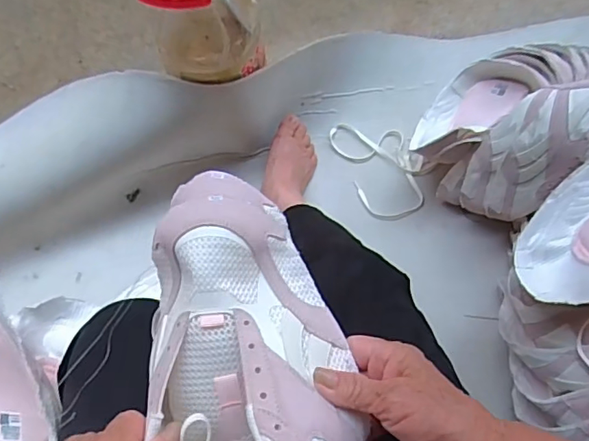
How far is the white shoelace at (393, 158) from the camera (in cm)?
88.7
